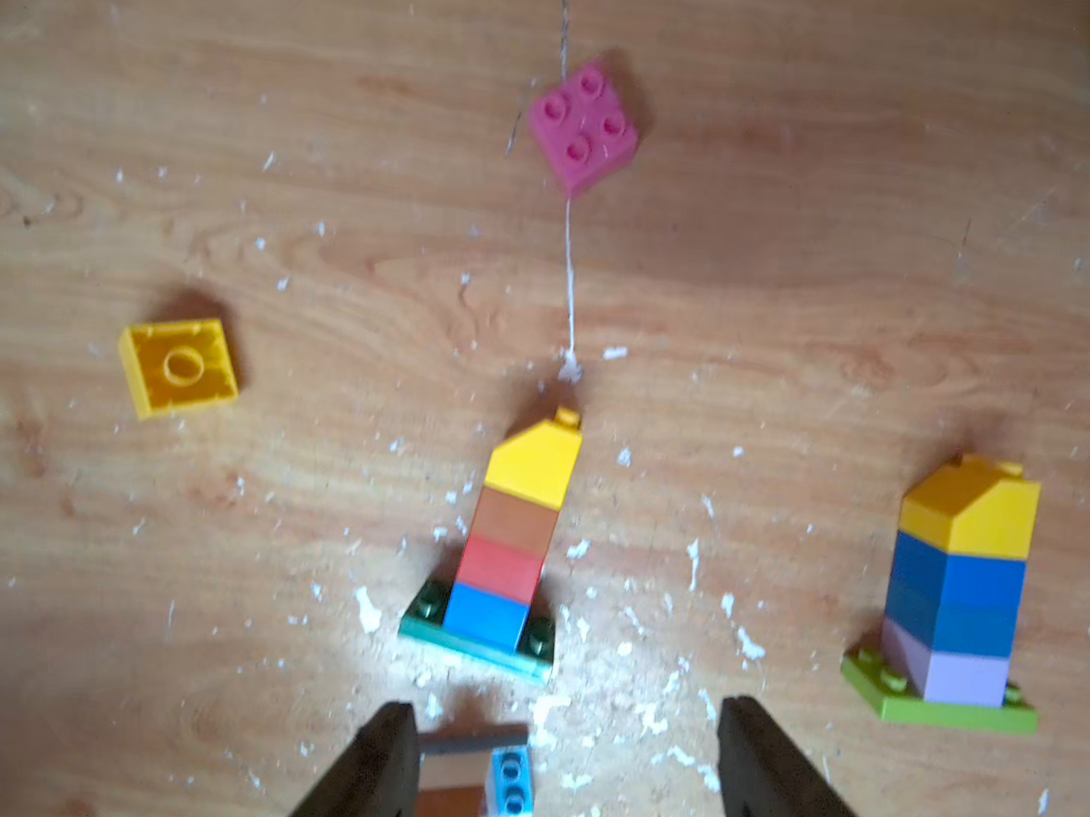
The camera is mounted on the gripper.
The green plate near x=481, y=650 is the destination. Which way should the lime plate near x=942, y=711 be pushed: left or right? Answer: Left
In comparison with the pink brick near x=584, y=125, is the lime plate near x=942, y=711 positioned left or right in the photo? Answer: Right
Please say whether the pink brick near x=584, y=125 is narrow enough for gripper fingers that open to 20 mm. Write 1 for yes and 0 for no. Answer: 0
